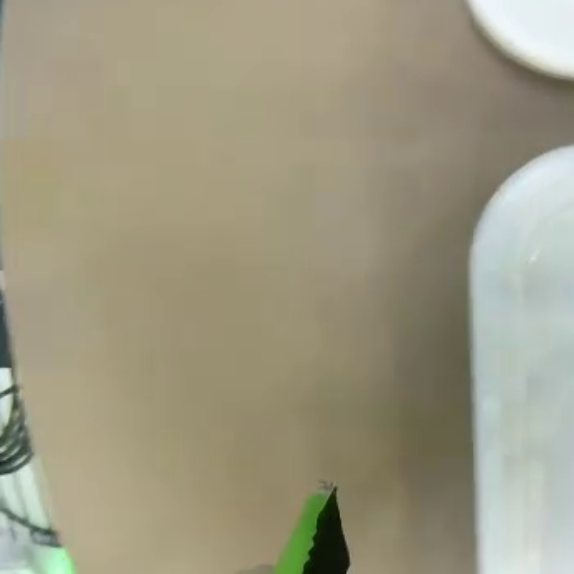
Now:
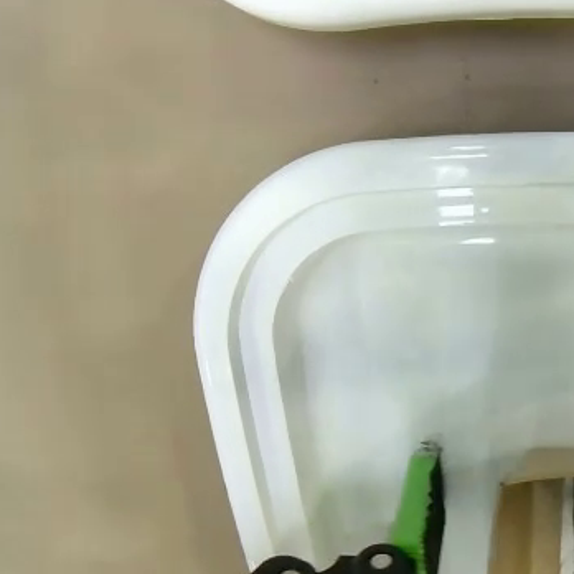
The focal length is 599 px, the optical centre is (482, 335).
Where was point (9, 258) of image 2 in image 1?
[269, 212]
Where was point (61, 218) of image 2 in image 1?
[330, 184]
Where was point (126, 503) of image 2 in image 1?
[345, 412]
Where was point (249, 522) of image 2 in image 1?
[487, 393]
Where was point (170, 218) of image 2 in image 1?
[427, 189]
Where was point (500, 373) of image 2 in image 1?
out of view
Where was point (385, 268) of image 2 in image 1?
out of view
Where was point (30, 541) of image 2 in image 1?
[225, 462]
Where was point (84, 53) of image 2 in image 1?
[359, 68]
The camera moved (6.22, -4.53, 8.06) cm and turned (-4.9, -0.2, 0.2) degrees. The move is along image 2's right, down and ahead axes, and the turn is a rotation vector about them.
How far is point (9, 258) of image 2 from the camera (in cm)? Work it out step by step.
Same point in image 1: (269, 212)
Lens distortion: too large to triangulate
Estimated depth ≈ 14.5 cm
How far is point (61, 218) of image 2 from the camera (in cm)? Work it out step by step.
Same point in image 1: (330, 184)
Lens distortion: too large to triangulate
Estimated depth ≈ 14.2 cm
